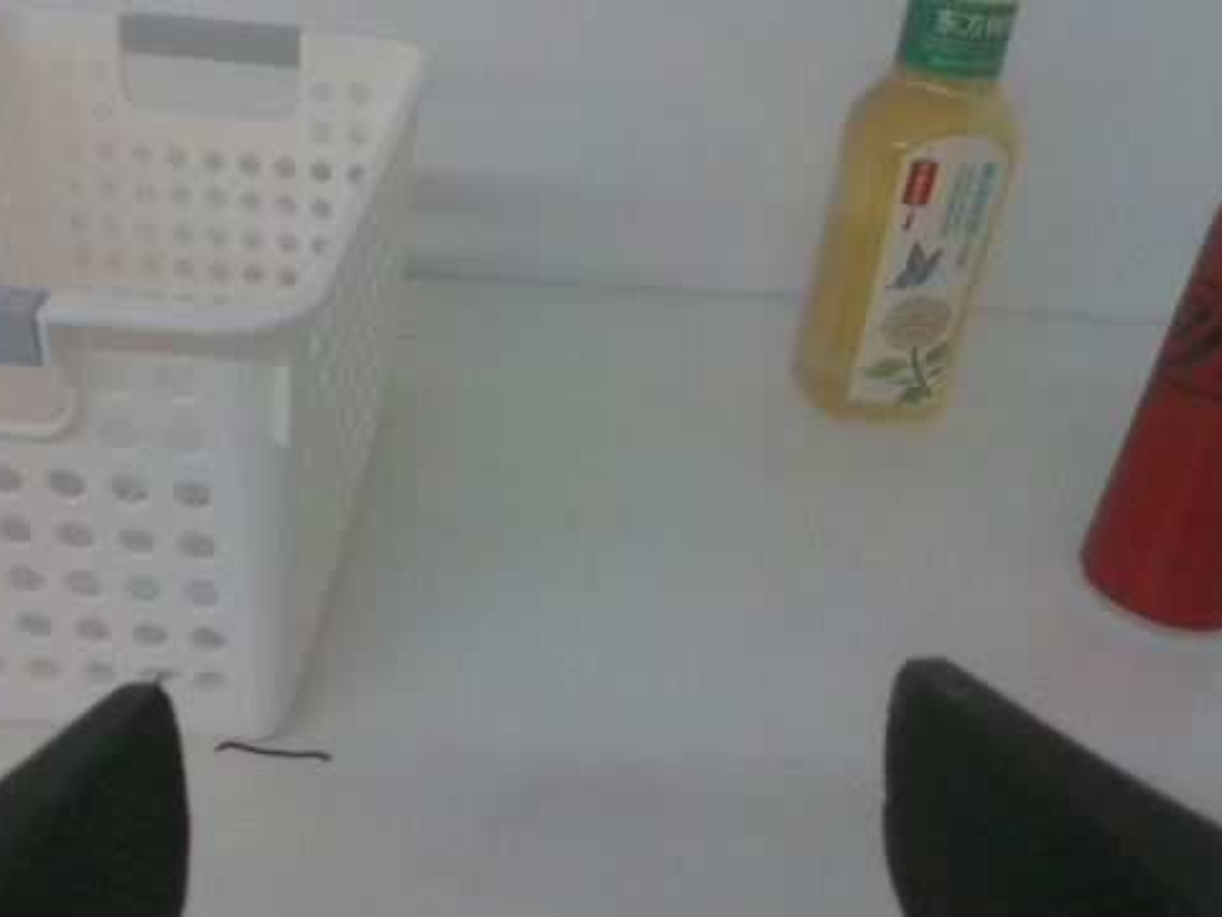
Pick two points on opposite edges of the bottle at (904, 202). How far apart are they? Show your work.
True size ≈ 6.4 cm
Edges: (834, 186), (993, 223)
Size in pixels = √((993 − 834)² + (223 − 186)²) = 163 px
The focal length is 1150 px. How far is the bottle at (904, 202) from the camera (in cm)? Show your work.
Distance = focal length × true size ÷ size in pixels = 1150 × 6.4 ÷ 163 = 45.2 cm
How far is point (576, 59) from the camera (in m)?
0.567
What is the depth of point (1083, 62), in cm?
56.5
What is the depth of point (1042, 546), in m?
0.455
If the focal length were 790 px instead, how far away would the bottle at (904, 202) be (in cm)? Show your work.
Distance = focal length × true size ÷ size in pixels = 790 × 6.4 ÷ 163 = 31.0 cm
